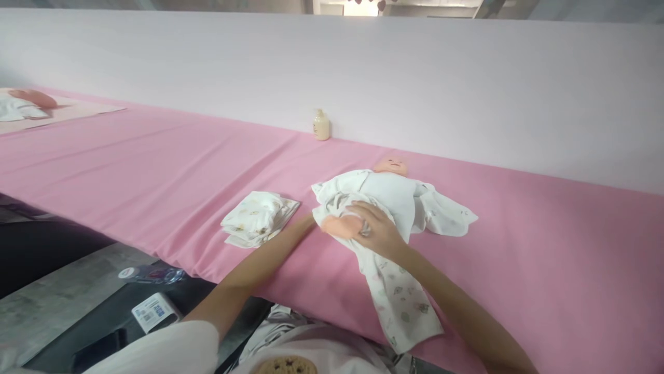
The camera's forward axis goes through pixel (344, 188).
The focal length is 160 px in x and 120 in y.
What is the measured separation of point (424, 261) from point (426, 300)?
0.140 meters

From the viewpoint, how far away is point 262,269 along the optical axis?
298 mm

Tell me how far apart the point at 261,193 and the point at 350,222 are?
11.98 inches

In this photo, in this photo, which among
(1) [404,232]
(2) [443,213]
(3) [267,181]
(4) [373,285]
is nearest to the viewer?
(4) [373,285]

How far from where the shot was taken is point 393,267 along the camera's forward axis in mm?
313

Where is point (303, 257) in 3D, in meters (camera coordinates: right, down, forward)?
(-0.089, 0.199, 0.350)

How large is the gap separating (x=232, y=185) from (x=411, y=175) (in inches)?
25.29

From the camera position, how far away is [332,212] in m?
0.353

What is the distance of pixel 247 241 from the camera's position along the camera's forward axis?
36.9 centimetres

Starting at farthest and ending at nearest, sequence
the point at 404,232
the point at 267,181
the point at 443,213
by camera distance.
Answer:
1. the point at 267,181
2. the point at 443,213
3. the point at 404,232

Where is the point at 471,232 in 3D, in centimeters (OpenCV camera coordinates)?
(35.3, 16.2, 44.8)

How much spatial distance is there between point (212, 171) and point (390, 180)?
605 mm

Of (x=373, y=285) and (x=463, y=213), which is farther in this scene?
(x=463, y=213)

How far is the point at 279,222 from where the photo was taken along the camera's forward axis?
0.412 m

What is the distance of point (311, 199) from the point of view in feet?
1.630

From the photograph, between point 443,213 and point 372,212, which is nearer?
point 372,212

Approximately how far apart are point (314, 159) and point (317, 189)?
22.1 cm

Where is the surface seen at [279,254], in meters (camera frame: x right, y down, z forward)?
(-0.132, 0.179, 0.329)

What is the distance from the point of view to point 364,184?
47.9cm

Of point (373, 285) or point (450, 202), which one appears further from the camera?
point (450, 202)

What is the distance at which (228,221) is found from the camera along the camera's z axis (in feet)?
1.226

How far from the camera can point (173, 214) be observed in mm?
435

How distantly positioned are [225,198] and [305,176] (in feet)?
0.819
